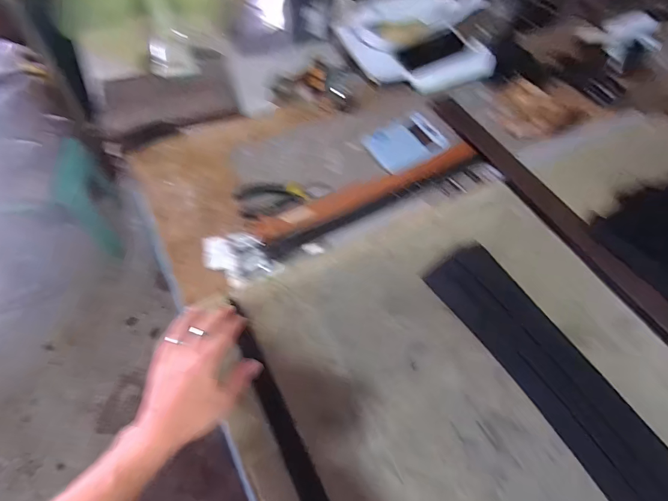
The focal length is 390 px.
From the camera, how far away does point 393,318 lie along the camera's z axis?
521 millimetres

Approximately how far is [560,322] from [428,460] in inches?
10.84

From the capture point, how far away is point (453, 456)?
0.440 m

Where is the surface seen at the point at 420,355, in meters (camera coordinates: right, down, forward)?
(0.111, 0.135, 0.497)

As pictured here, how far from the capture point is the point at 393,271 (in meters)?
0.569

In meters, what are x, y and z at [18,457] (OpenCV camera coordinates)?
(-0.928, 0.608, 1.141)

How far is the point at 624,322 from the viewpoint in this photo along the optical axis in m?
0.538

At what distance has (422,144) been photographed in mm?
722

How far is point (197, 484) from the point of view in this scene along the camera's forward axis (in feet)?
3.664

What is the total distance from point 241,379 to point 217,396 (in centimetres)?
3.3

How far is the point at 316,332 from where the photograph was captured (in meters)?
0.508

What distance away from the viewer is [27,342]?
1.337 meters

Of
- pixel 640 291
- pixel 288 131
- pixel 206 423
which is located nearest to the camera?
pixel 206 423

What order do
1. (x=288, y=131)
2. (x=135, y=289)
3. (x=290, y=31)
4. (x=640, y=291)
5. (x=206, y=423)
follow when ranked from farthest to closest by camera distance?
(x=135, y=289) → (x=290, y=31) → (x=288, y=131) → (x=640, y=291) → (x=206, y=423)

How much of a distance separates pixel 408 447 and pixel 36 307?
1.470m

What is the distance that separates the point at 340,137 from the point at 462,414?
1.685ft

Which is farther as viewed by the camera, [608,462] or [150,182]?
[150,182]

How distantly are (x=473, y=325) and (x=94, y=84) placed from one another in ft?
2.997

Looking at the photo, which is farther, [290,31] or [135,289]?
[135,289]

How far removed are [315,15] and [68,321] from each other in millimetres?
1290

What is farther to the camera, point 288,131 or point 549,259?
point 288,131

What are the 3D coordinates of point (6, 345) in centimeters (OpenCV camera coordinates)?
(-112.6, 32.6, 133.6)

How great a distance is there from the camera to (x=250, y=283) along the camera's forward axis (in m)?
0.561
